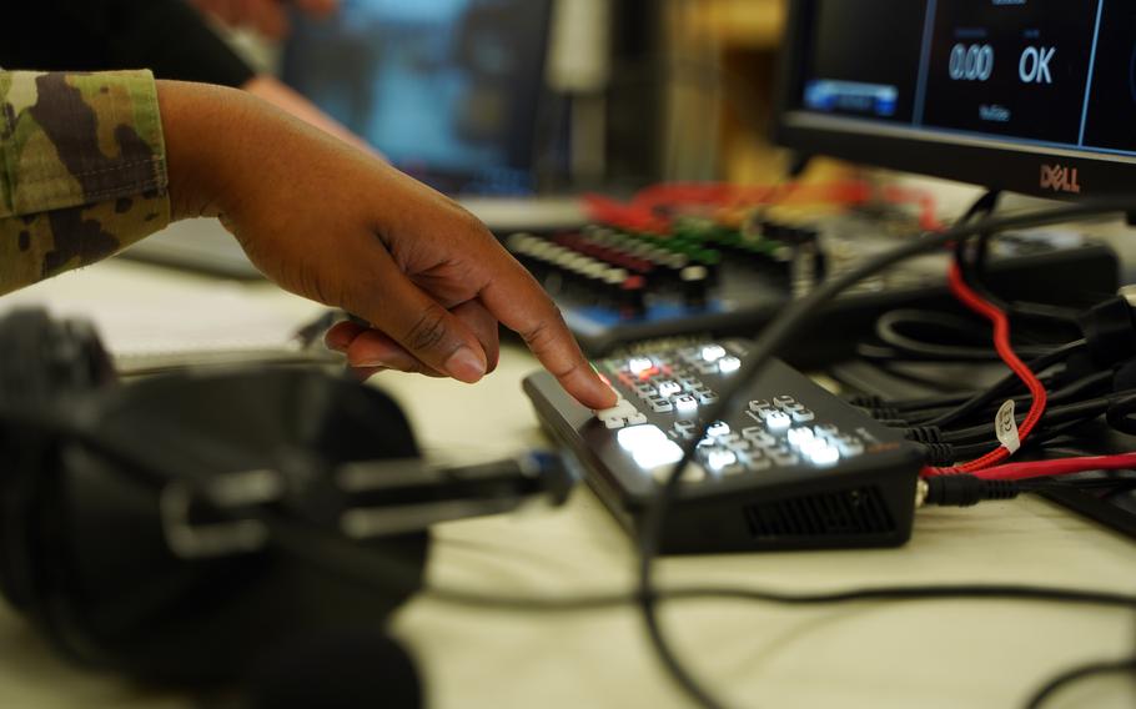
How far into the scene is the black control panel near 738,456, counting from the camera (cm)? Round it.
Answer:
61
